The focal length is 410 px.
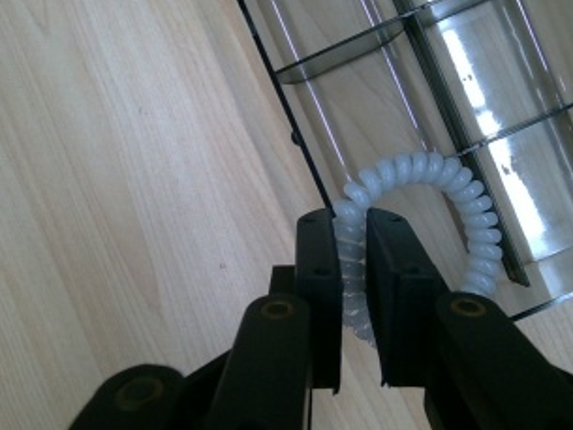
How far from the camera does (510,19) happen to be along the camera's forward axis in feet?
0.57

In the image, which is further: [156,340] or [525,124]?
[156,340]

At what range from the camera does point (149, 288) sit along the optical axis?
20.0cm

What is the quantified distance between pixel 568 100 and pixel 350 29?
103 millimetres

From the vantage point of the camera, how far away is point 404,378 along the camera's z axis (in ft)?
0.25

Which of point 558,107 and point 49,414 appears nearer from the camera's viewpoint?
point 558,107

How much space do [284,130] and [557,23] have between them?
13.1cm

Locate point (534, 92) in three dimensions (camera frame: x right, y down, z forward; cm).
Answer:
(11.2, -5.5, 17.5)

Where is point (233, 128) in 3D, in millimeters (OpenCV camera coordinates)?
(-24, -40, 191)

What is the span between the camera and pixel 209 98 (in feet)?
0.63

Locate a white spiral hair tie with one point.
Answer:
(444, 177)

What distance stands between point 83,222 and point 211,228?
6.2cm

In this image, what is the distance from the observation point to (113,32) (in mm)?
195

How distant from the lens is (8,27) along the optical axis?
201 millimetres

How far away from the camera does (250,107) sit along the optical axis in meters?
0.19

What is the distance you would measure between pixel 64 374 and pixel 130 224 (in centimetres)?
8.2

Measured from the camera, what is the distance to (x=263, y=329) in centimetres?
6.4
